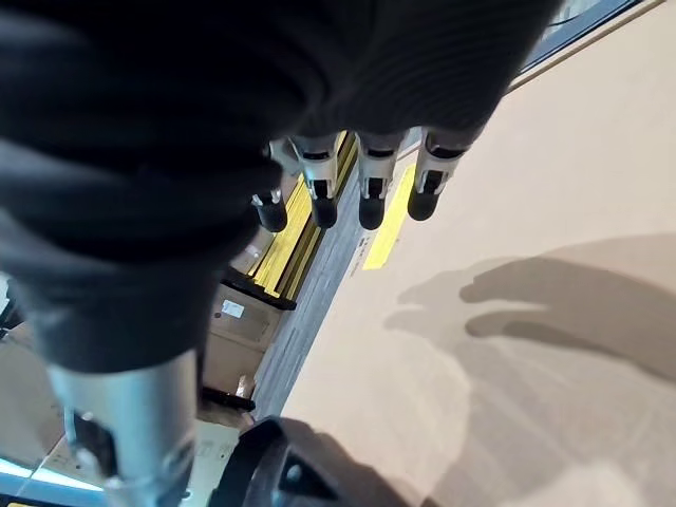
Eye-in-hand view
[request] From where this photo was taken, how far away is pixel (x=574, y=304), in mm? Tell me briefly.
[reply] Pixel (x=574, y=304) has a depth from the camera of 142 mm.
[request] From where this photo was taken, how far away is pixel (x=636, y=430), in mm? Tell me briefly.
[reply] Pixel (x=636, y=430) lies at roughly 108 mm from the camera.
[request] Based on this photo, what's the distance between pixel (x=636, y=430) and pixel (x=592, y=457), in mm? Tell me briefly.
[reply] Going straight from pixel (x=636, y=430) to pixel (x=592, y=457) covers 17 mm.
[request] Checking: how far is pixel (x=423, y=149) from my camera right now, in mm? Tell me briefly.
[reply] Seen from the camera, pixel (x=423, y=149) lies at a depth of 134 mm.
[request] Say the depth of pixel (x=321, y=20). (in mm) Tell me briefly.
[reply] The z-distance from the camera to pixel (x=321, y=20) is 65 mm.
[request] Judge whether pixel (x=550, y=444) lies more than 210 mm away from the camera.
[reply] no
[request] What is the distance between pixel (x=638, y=134) and pixel (x=574, y=304), measured point to point, in mm? Tell me briefly.
[reply] The distance from pixel (x=638, y=134) to pixel (x=574, y=304) is 94 mm.
[request] I'm trying to figure out how much farther back pixel (x=638, y=134) is than pixel (x=592, y=457). Any idea, in mm? Tell me briefly.
[reply] Compared with pixel (x=592, y=457), pixel (x=638, y=134) is farther from the lens by 47 mm.
